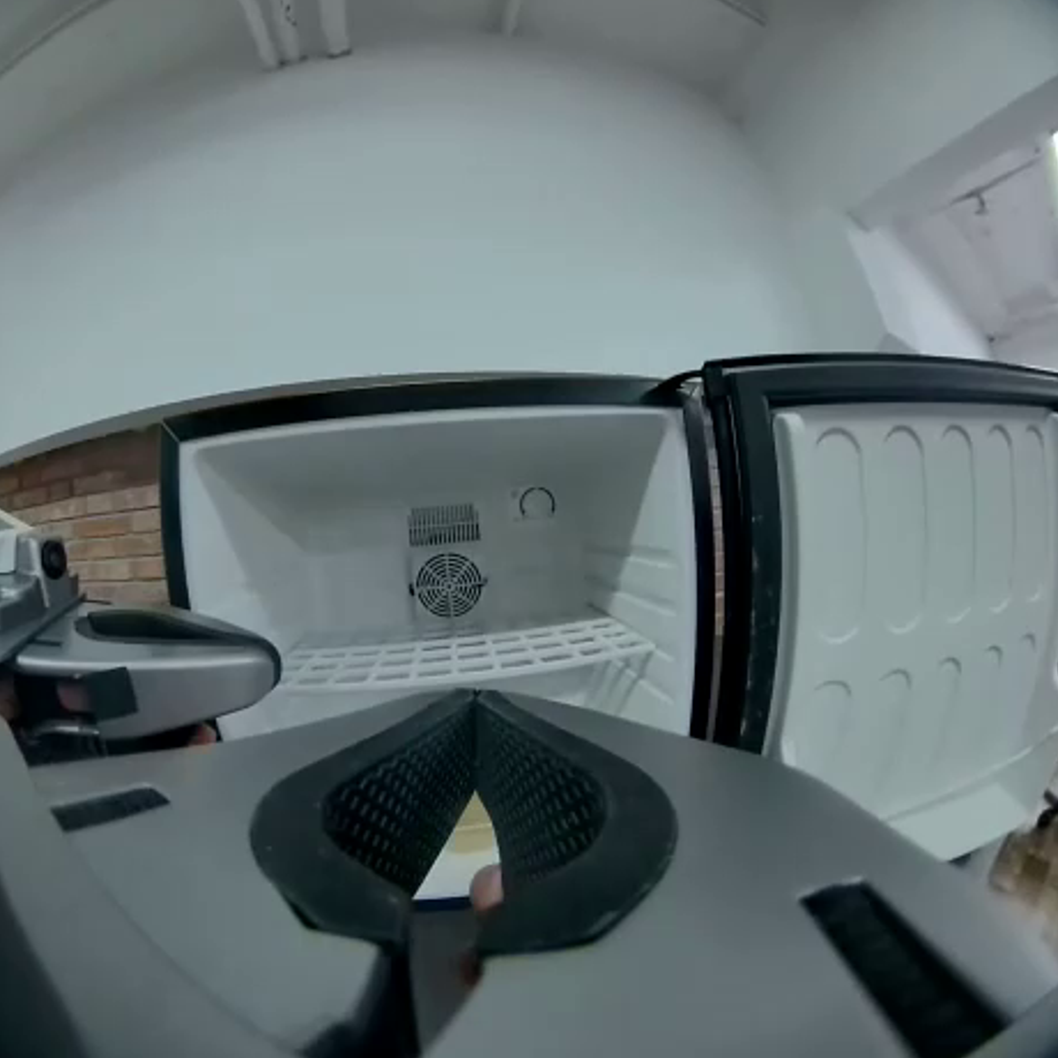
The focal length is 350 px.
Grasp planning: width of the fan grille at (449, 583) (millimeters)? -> 82 mm
